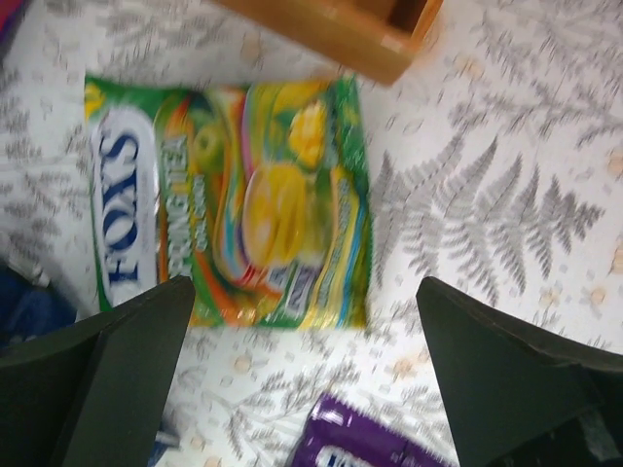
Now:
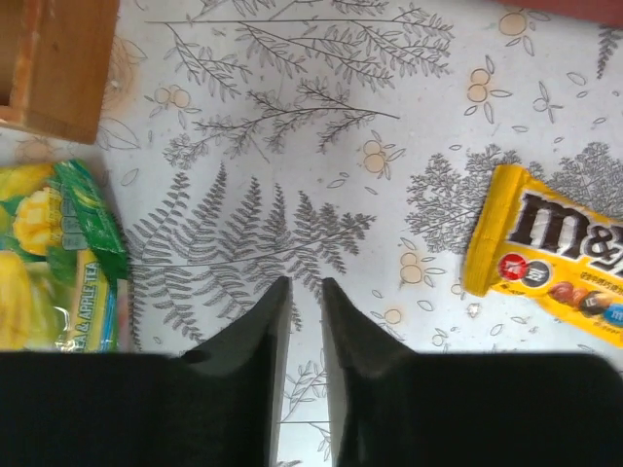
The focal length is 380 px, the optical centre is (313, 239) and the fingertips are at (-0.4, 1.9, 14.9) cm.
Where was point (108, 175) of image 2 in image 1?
[394, 120]
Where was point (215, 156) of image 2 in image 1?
[492, 128]
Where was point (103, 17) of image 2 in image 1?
out of view
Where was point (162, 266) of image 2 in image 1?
[420, 214]
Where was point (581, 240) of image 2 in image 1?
out of view
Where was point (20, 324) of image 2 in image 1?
[294, 235]
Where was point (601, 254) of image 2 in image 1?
out of view
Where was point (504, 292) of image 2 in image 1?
out of view
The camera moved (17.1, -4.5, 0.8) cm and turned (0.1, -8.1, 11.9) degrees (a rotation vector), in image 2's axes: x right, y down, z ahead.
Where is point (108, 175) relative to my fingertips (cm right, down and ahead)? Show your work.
Match in image 1: (394, 120)
Lens distortion: small
Without the rotation = (394, 120) rotated by (-0.1, 8.1, -11.9) degrees = (424, 96)
Parallax in x = 424 - 108 = 316 px
Pixels from centre = 424 - 313 = 111 px
Depth = (focal length × move right - pixels from centre × move ahead) / parallax = (380 × 17.1 - 111 × 0.8) / 316 = (6498 - 88.8) / 316 = 6409.2 / 316 = 20.3 cm
Right of the camera = (x - centre x) × depth / focal length = (108 - 313) × 20.3 / 380 = -11.0 cm
Down from the camera = (y - centre y) × depth / focal length = (175 - 239) × 20.3 / 380 = -3.4 cm
From the fingertips = (right, down, depth) - fingertips = (-11.0, -3.4, 20.3) - (-0.4, 1.9, 14.9) = (-10.6, -5.3, 5.4) cm
Between the fingers? no
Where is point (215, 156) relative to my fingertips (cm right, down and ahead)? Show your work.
Match in image 1: (492, 128)
Lens distortion: small
Without the rotation = (492, 128) rotated by (-0.1, 8.1, -11.9) degrees = (532, 77)
Parallax in x = 532 - 215 = 317 px
Pixels from centre = 532 - 313 = 219 px
Depth = (focal length × move right - pixels from centre × move ahead) / parallax = (380 × 17.1 - 219 × 0.8) / 317 = (6498 - 175.2) / 317 = 6322.8 / 317 = 19.9 cm
Right of the camera = (x - centre x) × depth / focal length = (215 - 313) × 19.9 / 380 = -5.1 cm
Down from the camera = (y - centre y) × depth / focal length = (156 - 239) × 19.9 / 380 = -4.3 cm
From the fingertips = (right, down, depth) - fingertips = (-5.1, -4.3, 19.9) - (-0.4, 1.9, 14.9) = (-4.7, -6.2, 5.0) cm
Between the fingers? no
